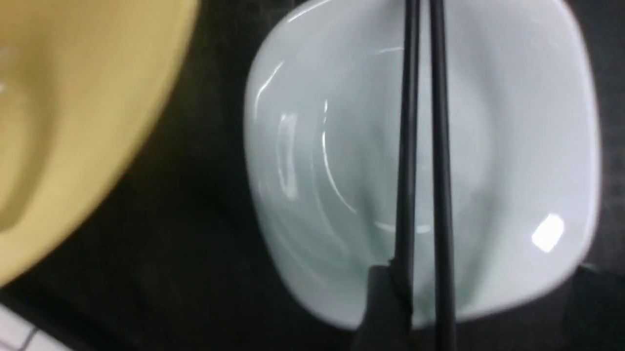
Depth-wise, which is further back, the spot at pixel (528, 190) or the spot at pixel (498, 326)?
the spot at pixel (498, 326)
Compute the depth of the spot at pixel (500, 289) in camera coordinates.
18.4 cm
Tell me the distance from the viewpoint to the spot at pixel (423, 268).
19.5 cm
